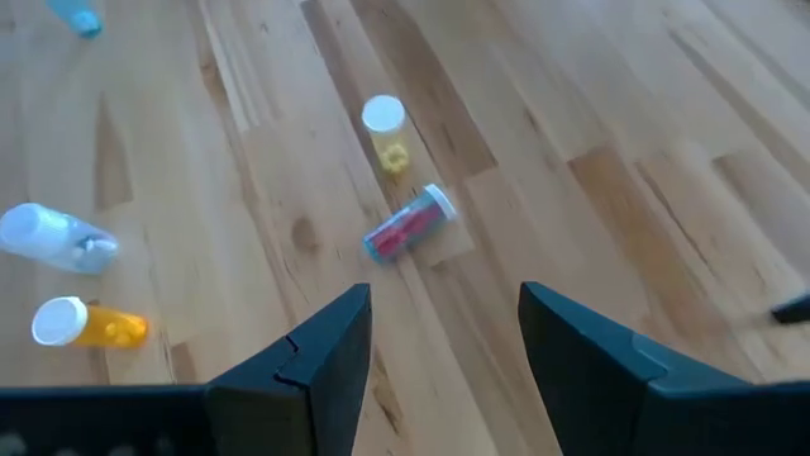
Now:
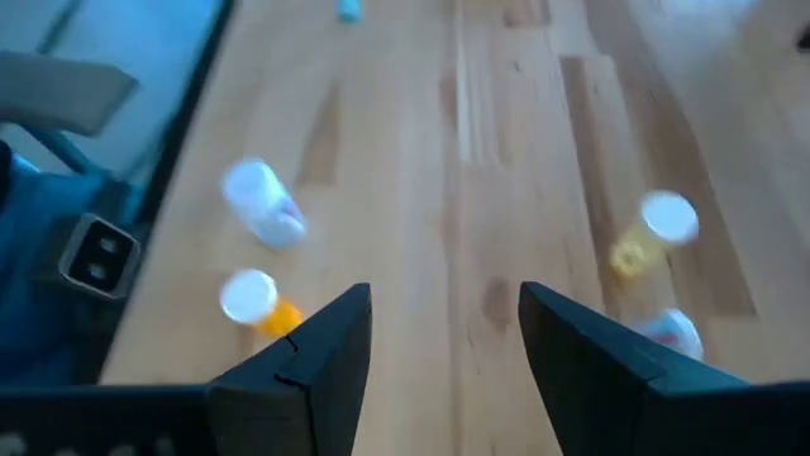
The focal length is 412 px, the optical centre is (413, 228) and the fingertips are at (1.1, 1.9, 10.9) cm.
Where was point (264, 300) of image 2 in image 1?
[74, 320]
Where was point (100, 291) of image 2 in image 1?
out of view
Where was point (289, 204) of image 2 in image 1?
[91, 230]
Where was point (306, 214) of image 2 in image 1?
[115, 233]
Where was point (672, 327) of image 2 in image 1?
[429, 199]
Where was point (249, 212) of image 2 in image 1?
[42, 250]
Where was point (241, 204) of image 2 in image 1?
[24, 246]
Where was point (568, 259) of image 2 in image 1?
[350, 176]
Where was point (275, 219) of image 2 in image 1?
[83, 248]
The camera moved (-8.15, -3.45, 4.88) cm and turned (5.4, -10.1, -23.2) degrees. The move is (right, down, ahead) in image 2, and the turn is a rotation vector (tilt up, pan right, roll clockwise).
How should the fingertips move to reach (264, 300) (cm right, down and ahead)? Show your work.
In image 1: (74, 320)
Lens distortion: small
Without the rotation = (74, 320) rotated by (-5.4, 10.1, 23.2) degrees = (163, 234)
Parallax in x = 163 - 264 = -101 px
Pixels from centre = 163 - 413 = -250 px
Depth = (focal length * move right - pixels from centre * move ahead) / parallax = (412 * (-8.15) - (-250) * 4.88) / (-101) = (-3357.8 - (-1220)) / (-101) = -2137.8 / (-101) = 21.2 cm
Right of the camera = (x - centre x) * depth / focal length = (264 - 413) * 21.2 / 412 = -7.7 cm
Down from the camera = (y - centre y) * depth / focal length = (300 - 228) * 21.2 / 412 = 3.7 cm
From the fingertips = (right, down, depth) - fingertips = (-7.7, 3.7, 21.2) - (1.1, 1.9, 10.9) = (-8.8, 1.8, 10.3) cm
If I closed now, would that point be between the fingertips? no
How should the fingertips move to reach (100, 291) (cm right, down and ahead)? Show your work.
In image 1: out of view, so can't triangulate
Estimated depth: about 25.5 cm
Right of the camera: about -19.7 cm
Down from the camera: about 4.0 cm
From the fingertips = (right, down, depth) - fingertips = (-19.7, 4.0, 25.5) - (1.1, 1.9, 10.9) = (-20.8, 2.1, 14.6) cm
If I closed now, would that point be between the fingertips? no
